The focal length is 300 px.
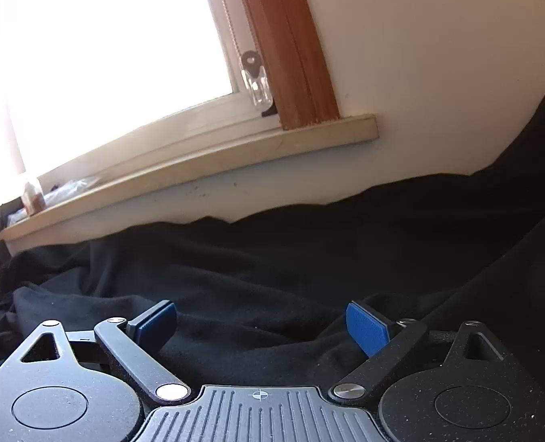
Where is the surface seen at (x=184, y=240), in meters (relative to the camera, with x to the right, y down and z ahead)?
(-0.107, 0.023, 0.354)

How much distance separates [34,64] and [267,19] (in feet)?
2.031

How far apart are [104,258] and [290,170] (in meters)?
0.285

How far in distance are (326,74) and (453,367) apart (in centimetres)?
37.8

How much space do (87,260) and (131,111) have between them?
330 millimetres

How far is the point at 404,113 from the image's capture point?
0.371 metres

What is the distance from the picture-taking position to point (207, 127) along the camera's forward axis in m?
0.512

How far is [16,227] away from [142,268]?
0.425 m

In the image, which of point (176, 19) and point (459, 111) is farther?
point (176, 19)

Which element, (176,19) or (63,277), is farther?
(176,19)

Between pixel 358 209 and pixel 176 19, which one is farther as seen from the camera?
pixel 176 19

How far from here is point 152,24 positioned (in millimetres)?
475

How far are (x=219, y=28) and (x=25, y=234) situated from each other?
56.4 cm

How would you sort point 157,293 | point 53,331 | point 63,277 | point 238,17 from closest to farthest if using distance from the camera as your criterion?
point 53,331
point 157,293
point 63,277
point 238,17

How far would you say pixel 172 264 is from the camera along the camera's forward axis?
313 mm

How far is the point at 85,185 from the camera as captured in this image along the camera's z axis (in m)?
0.502

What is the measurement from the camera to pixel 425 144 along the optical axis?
1.250ft

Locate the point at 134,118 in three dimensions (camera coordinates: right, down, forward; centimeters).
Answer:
(-27.9, -21.1, 54.1)

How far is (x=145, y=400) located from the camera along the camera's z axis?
5.6 cm

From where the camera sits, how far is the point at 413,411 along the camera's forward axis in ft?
0.162

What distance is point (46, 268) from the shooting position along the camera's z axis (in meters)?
0.360

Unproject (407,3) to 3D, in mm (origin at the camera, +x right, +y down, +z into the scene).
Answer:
(193, -313, 314)

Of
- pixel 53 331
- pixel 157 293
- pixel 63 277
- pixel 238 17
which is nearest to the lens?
pixel 53 331
